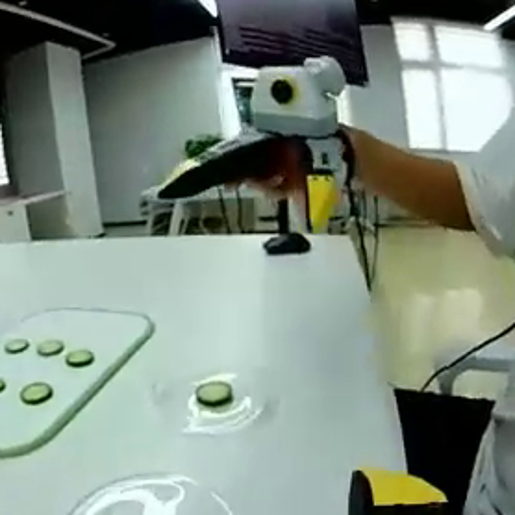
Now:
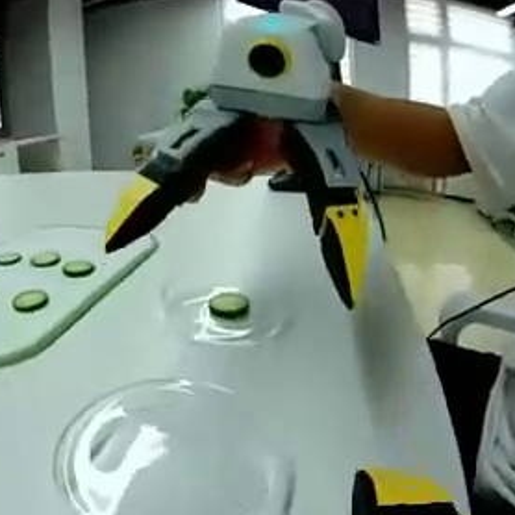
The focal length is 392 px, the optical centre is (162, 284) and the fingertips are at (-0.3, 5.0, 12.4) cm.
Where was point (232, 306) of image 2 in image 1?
[217, 395]
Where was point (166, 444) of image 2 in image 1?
out of view
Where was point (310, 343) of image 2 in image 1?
[289, 425]
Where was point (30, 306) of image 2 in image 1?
[37, 398]
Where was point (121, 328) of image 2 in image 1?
[117, 421]
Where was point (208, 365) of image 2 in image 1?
[194, 457]
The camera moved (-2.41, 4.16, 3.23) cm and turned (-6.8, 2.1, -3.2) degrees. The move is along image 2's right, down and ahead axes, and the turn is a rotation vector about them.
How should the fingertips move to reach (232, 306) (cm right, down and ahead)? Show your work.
In image 1: (217, 395)
Lens distortion: too large to triangulate
Depth by eye ≈ 30.3 cm
Right of the camera = (x − centre x) × depth / focal length = (232 − 162) × 30.3 / 392 = 5.4 cm
Down from the camera = (y − centre y) × depth / focal length = (306 − 284) × 30.3 / 392 = 1.7 cm
From the fingertips = (right, down, depth) − fingertips = (5.4, 1.7, 30.3) − (-0.3, 5.0, 12.4) = (5.7, -3.3, 17.9) cm
Between the fingers? no
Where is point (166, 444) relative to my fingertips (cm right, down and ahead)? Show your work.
In image 1: out of view, so can't triangulate
Depth by eye ≈ 19.0 cm
Right of the camera ≈ 0.2 cm
Down from the camera ≈ 8.2 cm
From the fingertips = (right, down, depth) − fingertips = (0.2, 8.2, 19.0) − (-0.3, 5.0, 12.4) = (0.5, 3.2, 6.6) cm
Between the fingers? no
